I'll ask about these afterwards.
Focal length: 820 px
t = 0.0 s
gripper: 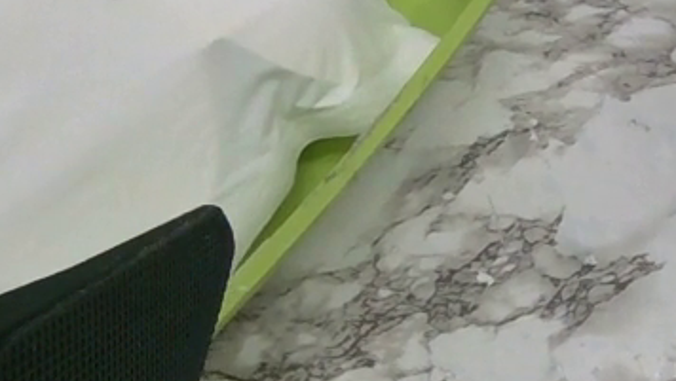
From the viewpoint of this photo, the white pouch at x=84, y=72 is 35 cm away.
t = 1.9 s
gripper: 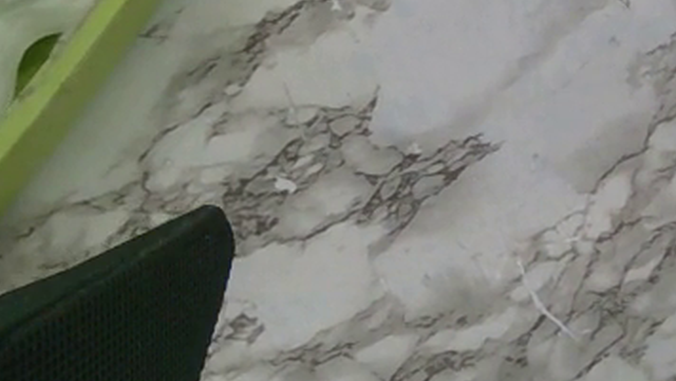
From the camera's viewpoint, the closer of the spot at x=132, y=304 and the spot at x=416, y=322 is the spot at x=132, y=304.
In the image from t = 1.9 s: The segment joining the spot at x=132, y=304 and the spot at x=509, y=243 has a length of 25 cm.
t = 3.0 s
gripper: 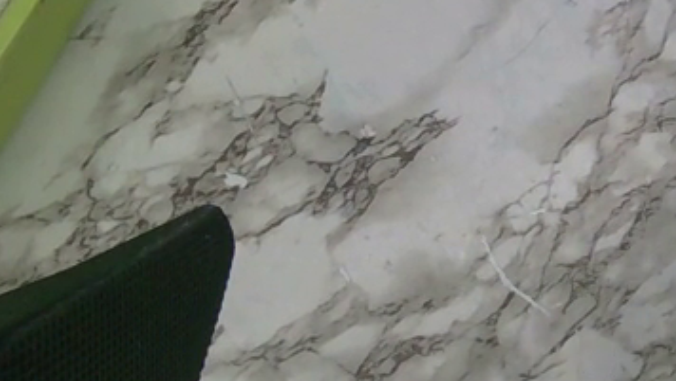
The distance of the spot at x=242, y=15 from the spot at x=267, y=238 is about 10 cm.
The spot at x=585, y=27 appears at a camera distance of 36 cm.
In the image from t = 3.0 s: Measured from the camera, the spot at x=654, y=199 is 34 cm away.
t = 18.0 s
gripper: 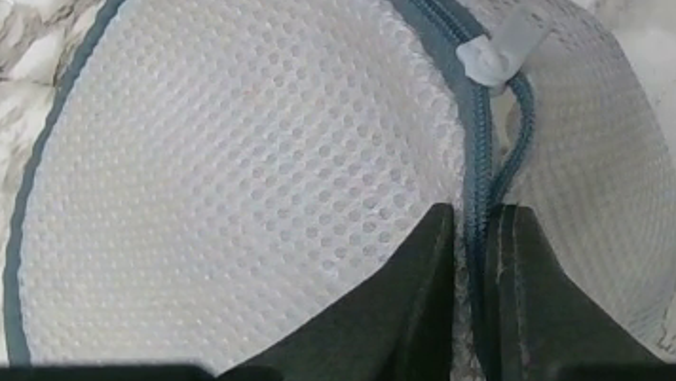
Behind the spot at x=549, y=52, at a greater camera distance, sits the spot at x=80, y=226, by 6 cm.
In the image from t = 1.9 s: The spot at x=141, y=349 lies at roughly 12 cm from the camera.
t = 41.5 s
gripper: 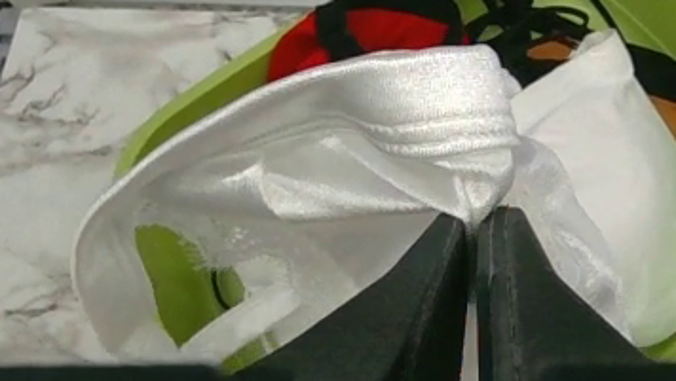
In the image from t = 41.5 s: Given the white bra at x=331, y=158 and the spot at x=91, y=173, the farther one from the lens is the spot at x=91, y=173.
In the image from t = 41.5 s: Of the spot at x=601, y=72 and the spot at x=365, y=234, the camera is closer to the spot at x=365, y=234.
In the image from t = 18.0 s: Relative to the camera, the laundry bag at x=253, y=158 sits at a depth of 18 cm.
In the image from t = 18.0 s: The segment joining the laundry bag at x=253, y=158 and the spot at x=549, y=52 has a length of 7 cm.
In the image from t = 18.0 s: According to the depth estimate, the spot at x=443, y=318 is 9 cm from the camera.
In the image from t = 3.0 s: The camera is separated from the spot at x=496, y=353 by 32 cm.
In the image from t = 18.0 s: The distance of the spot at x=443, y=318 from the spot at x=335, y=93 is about 8 cm.
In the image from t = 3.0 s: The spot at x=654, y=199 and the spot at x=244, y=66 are 18 cm apart.
